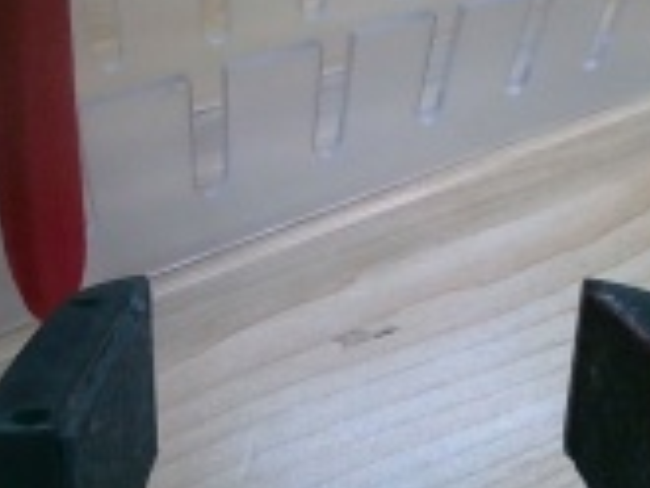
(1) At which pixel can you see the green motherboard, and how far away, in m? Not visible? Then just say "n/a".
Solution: n/a
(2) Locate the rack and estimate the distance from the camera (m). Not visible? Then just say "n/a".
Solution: (x=395, y=80), 0.293 m
